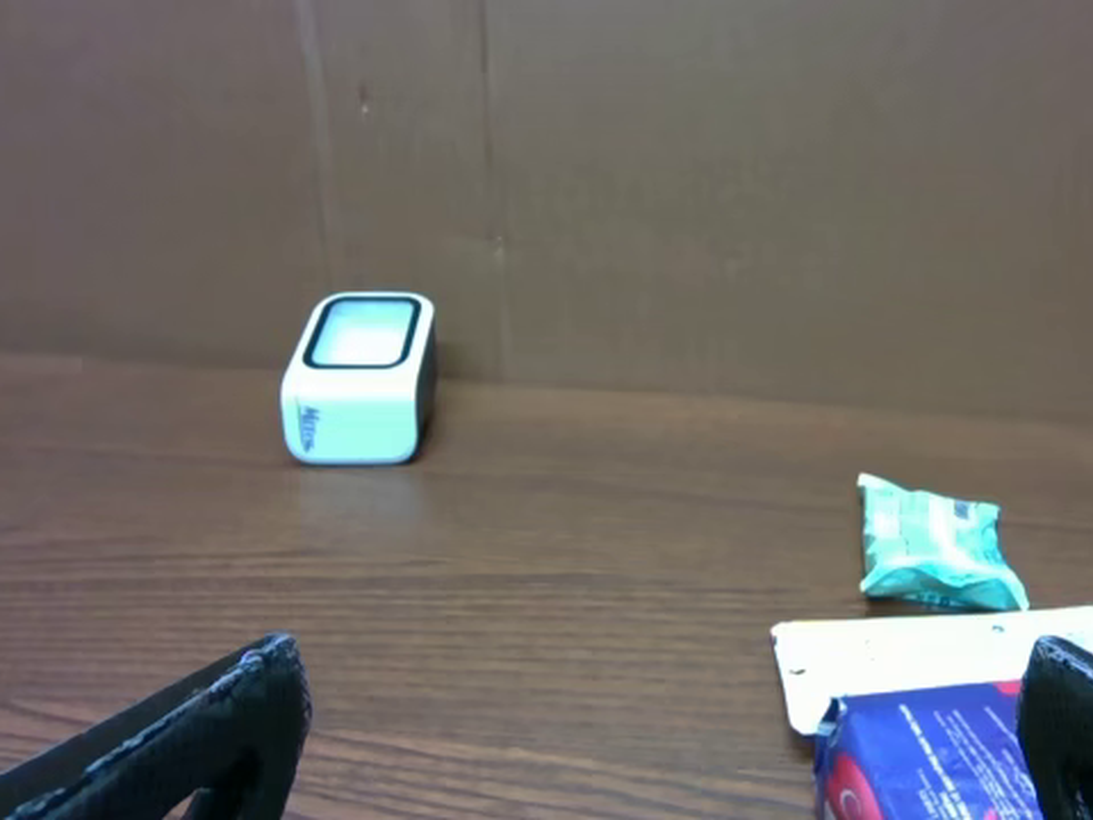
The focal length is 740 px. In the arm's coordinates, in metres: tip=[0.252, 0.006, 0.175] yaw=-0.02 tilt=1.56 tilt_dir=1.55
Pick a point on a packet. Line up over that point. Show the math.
Packet: at (930, 534)
Where the gripper would land: below the picture
Error right in the picture ~ 0.159 m
Error up in the picture ~ 0.276 m
Picture right, in the arm's axes = (cos(yaw), sin(yaw)) = (cos(-0.02), sin(-0.02)) = (1.000, -0.020)
Picture up, in the arm's axes = (-sin(yaw), cos(yaw)) = (0.020, 1.000)
Move = error right * picture right + error up * picture up = 0.159 * (1.000, -0.020) + 0.276 * (0.020, 1.000) = (0.165, 0.273) m
New position = tip + move = (0.252, 0.006) + (0.165, 0.273) = (0.417, 0.279) m
Length of the move = sqrt(0.165**2 + 0.273**2) = 0.319 m
Lined up before moving (within 0.02 m)? 0.319 >= 0.02, so no
